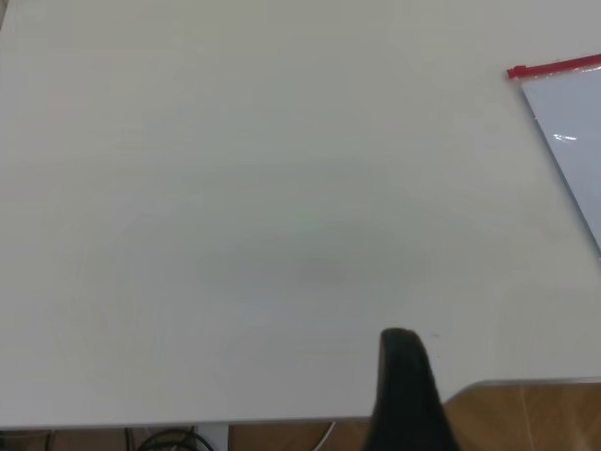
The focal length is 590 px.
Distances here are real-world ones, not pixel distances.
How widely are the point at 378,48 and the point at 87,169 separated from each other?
0.301 meters

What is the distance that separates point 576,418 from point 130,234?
1.022 meters

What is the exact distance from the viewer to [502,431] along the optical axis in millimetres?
1158

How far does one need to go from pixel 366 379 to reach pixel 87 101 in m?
0.362

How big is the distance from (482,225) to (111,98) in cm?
35.8

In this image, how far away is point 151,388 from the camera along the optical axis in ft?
1.436

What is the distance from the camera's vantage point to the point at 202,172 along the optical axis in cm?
52.8

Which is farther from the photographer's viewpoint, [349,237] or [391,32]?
[391,32]

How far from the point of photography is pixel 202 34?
60.4 centimetres

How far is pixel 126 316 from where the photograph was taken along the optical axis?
464 millimetres

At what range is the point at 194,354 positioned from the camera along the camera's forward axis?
44.9cm

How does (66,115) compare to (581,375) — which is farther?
(66,115)

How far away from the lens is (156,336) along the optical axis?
456 mm

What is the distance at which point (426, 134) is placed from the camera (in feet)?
1.789

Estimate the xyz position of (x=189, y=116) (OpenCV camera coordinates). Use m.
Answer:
(-0.103, -0.102, 0.557)

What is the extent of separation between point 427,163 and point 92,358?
320 mm

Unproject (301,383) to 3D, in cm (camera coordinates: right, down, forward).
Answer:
(0.1, 11.7, 43.7)

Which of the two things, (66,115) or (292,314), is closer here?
(292,314)

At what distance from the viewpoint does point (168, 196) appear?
20.32 inches

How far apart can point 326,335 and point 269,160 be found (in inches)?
6.69

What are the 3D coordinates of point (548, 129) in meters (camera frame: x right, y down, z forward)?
(0.225, -0.087, 0.545)
